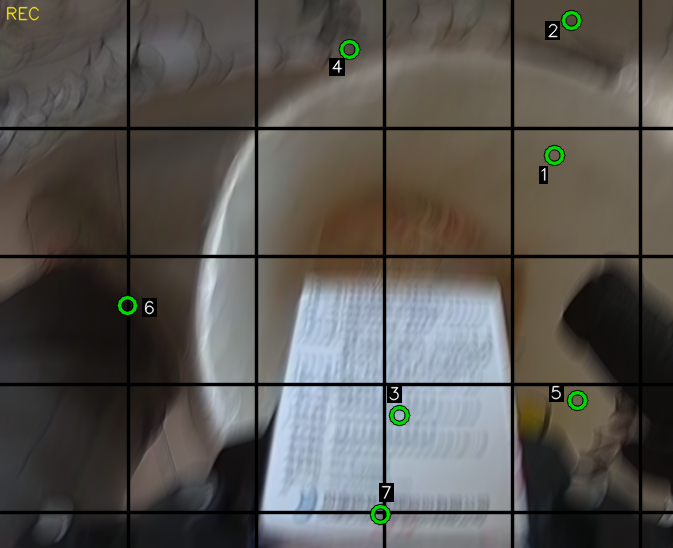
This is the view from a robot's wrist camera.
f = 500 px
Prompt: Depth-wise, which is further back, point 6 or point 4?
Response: point 6

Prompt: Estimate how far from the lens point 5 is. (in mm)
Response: 273

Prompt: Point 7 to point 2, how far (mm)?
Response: 156

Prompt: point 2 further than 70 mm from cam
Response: yes

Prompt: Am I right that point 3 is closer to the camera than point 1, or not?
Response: yes

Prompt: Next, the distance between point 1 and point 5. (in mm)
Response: 149

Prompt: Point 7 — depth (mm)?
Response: 71

